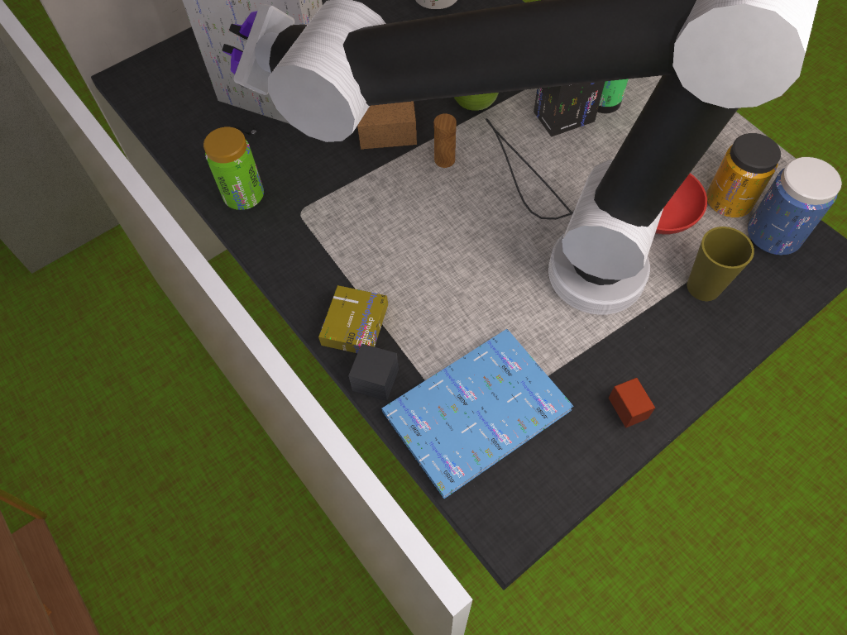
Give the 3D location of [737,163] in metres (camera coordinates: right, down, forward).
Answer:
(0.436, -0.214, 1.001)

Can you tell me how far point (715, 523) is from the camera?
1467 millimetres

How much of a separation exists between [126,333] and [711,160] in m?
1.329

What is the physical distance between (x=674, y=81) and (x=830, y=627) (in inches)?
46.65

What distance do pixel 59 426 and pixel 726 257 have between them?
1.411 meters

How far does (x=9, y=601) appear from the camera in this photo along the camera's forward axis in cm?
122.3

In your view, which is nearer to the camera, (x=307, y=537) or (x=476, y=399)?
(x=476, y=399)

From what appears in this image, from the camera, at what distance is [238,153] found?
1.016 m

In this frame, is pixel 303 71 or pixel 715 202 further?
pixel 715 202

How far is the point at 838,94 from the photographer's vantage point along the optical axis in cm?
205.2

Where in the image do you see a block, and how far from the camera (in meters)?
(631, 403), 0.901 meters

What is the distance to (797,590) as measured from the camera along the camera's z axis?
140.1cm

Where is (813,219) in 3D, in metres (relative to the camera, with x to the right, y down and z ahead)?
(0.526, -0.132, 0.971)

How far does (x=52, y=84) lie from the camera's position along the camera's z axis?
0.869 metres

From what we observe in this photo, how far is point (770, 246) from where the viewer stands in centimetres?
103.4

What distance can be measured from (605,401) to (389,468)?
0.704 meters

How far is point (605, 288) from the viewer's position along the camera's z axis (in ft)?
3.238

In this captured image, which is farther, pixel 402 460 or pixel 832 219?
pixel 832 219
